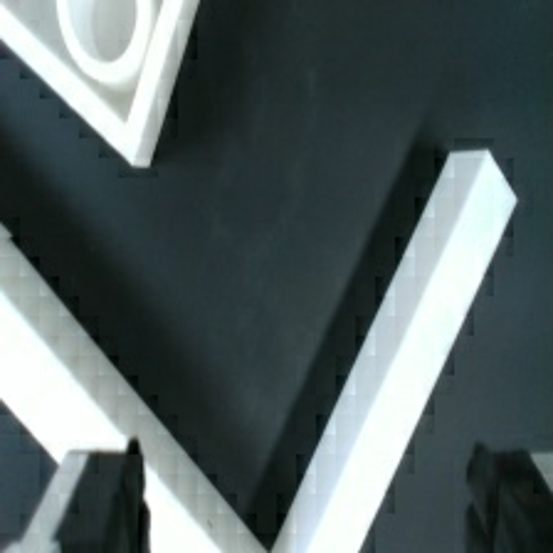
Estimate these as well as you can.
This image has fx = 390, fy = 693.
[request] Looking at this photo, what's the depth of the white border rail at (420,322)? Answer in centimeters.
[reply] 17.7 centimeters
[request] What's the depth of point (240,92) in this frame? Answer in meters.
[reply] 0.185 meters
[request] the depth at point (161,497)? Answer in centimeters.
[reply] 16.9 centimeters
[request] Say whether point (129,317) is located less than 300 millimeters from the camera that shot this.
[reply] Yes
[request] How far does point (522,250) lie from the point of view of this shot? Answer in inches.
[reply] 8.5 inches
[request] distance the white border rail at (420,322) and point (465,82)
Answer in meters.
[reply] 0.079 meters
